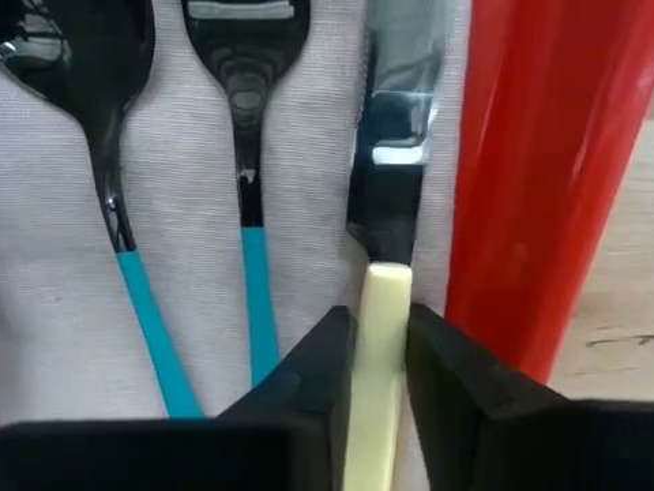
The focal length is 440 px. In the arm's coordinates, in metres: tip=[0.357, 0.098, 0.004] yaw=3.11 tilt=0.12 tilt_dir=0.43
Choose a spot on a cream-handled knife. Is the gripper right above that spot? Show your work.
Cream-handled knife: pixel (382, 285)
Spot straight below the gripper: (374, 322)
Gap right in the picture ≈ 0.002 m
Gap up in the picture ≈ 0.014 m
Picture right, in the arm's axes = (cos(yaw), sin(yaw)) = (cos(3.11), sin(3.11)) = (-1.000, 0.032)
Picture up, in the arm's axes = (-sin(yaw), cos(yaw)) = (-0.032, -1.000)
Move = gap right × picture right + gap up × picture up = 0.002 × (-1.000, 0.032) + 0.014 × (-0.032, -1.000) = (-0.002, -0.014) m
Target = tip + move = (0.357, 0.098) + (-0.002, -0.014) = (0.355, 0.084) m
Length of the move = √((-0.002)² + (-0.014)²) = 0.014 m
Lined up (within 0.02 m)? 0.014 < 0.02, so yes
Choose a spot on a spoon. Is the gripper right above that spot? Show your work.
Spoon: pixel (106, 130)
Spot straight below the gripper: (374, 322)
Gap right in the picture ≈ -0.059 m
Gap up in the picture ≈ 0.046 m
Picture right, in the arm's axes = (cos(yaw), sin(yaw)) = (cos(3.11), sin(3.11)) = (-1.000, 0.032)
Picture up, in the arm's axes = (-sin(yaw), cos(yaw)) = (-0.032, -1.000)
Move = gap right × picture right + gap up × picture up = -0.059 × (-1.000, 0.032) + 0.046 × (-0.032, -1.000) = (0.058, -0.048) m
Target = tip + move = (0.357, 0.098) + (0.058, -0.048) = (0.415, 0.050) m
Length of the move = √(0.058² + (-0.048)²) = 0.075 m
Lined up (within 0.02 m)? 0.075 ≥ 0.02, so no
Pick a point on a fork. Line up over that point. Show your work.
Fork: pixel (240, 123)
Spot straight below the gripper: (374, 322)
Gap right in the picture ≈ -0.031 m
Gap up in the picture ≈ 0.047 m
Picture right, in the arm's axes = (cos(yaw), sin(yaw)) = (cos(3.11), sin(3.11)) = (-1.000, 0.032)
Picture up, in the arm's axes = (-sin(yaw), cos(yaw)) = (-0.032, -1.000)
Move = gap right × picture right + gap up × picture up = -0.031 × (-1.000, 0.032) + 0.047 × (-0.032, -1.000) = (0.029, -0.048) m
Target = tip + move = (0.357, 0.098) + (0.029, -0.048) = (0.386, 0.050) m
Length of the move = √(0.029² + (-0.048)²) = 0.056 m
Lined up before the move (within 0.02 m)? 0.056 ≥ 0.02, so no
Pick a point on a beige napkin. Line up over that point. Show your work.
Beige napkin: pixel (51, 233)
Spot straight below the gripper: (374, 322)
Gap right in the picture ≈ -0.077 m
Gap up in the picture ≈ 0.022 m
Picture right, in the arm's axes = (cos(yaw), sin(yaw)) = (cos(3.11), sin(3.11)) = (-1.000, 0.032)
Picture up, in the arm's axes = (-sin(yaw), cos(yaw)) = (-0.032, -1.000)
Move = gap right × picture right + gap up × picture up = -0.077 × (-1.000, 0.032) + 0.022 × (-0.032, -1.000) = (0.076, -0.024) m
Target = tip + move = (0.357, 0.098) + (0.076, -0.024) = (0.433, 0.074) m
Length of the move = √(0.076² + (-0.024)²) = 0.080 m
Lined up before the move (within 0.02 m)? 0.080 ≥ 0.02, so no
